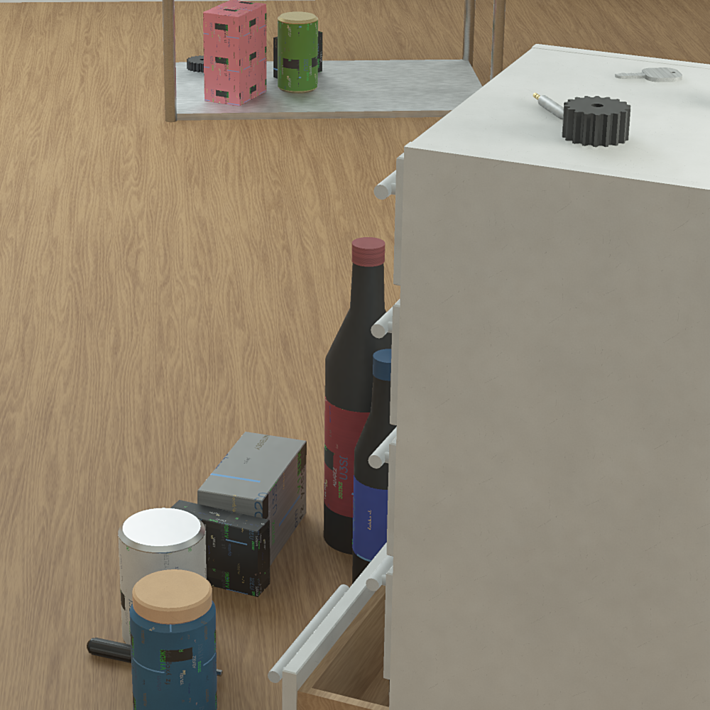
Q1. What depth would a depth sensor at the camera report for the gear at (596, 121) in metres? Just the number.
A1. 1.25

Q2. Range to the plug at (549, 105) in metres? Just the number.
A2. 1.32

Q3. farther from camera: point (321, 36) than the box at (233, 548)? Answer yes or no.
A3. Yes.

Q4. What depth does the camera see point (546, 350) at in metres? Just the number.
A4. 1.26

